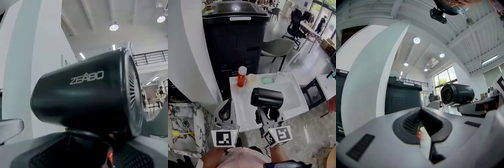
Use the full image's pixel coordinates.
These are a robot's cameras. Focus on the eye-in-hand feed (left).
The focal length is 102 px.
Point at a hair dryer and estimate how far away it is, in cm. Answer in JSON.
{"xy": [86, 100], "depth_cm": 8.3}
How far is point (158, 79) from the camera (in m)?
5.914
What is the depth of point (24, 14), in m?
0.479
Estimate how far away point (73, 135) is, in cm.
9.5
